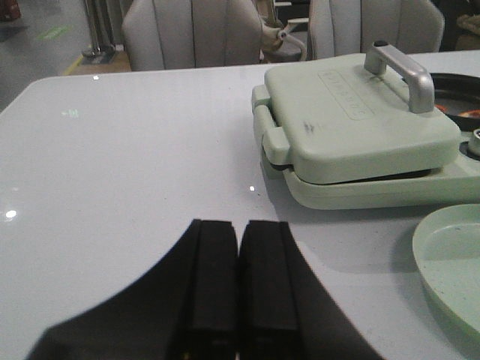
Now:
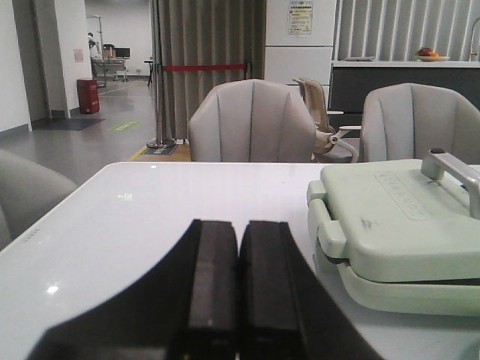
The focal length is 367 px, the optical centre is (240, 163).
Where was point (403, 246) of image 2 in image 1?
[344, 148]
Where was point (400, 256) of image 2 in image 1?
[341, 158]
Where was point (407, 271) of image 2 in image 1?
[348, 172]
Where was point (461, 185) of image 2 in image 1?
[402, 79]
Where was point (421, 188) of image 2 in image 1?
[364, 85]
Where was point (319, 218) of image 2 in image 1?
[263, 126]
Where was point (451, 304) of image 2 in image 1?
[388, 197]
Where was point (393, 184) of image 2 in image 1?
[337, 83]
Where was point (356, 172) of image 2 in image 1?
[300, 72]
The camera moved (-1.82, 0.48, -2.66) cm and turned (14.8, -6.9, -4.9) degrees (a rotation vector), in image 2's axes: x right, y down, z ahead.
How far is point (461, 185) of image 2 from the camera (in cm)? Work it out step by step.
In image 1: (402, 79)
Lens distortion: small
With the camera's turn undone = (402, 79) rotated by (-14.8, 6.9, 4.9) degrees = (457, 190)
Shift in y = 190 − 185 = 5 px, too small to triangulate
Depth ≈ 46.3 cm
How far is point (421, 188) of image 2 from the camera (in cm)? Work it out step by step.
In image 1: (364, 85)
Lens distortion: small
With the camera's turn undone = (364, 85) rotated by (-14.8, 6.9, 4.9) degrees = (415, 193)
Shift in x = 415 − 421 = -6 px, too small to triangulate
Depth ≈ 46.2 cm
